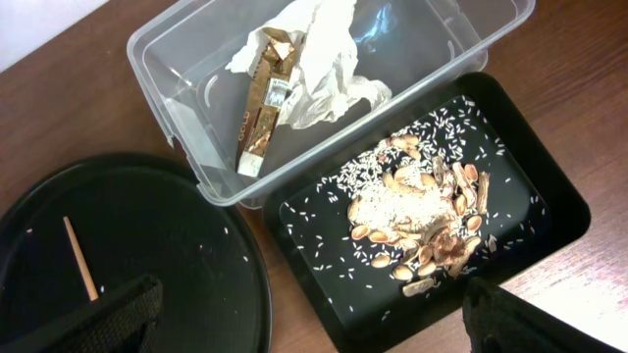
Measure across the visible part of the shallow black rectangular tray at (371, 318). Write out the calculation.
Real size ~ 27.4 cm
Edges: (300, 284), (540, 143)
Size in pixels = sqrt((540 - 300)**2 + (284 - 143)**2) = 278 px
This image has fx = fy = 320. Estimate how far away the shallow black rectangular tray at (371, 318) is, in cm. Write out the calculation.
Depth = focal length * real size / size in pixels = 320 * 27.4 / 278 = 31.5 cm
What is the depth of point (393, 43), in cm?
36.7
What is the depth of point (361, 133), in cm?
32.9
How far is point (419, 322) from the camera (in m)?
0.313
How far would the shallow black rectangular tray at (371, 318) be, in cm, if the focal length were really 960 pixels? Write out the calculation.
Depth = focal length * real size / size in pixels = 960 * 27.4 / 278 = 94.6 cm
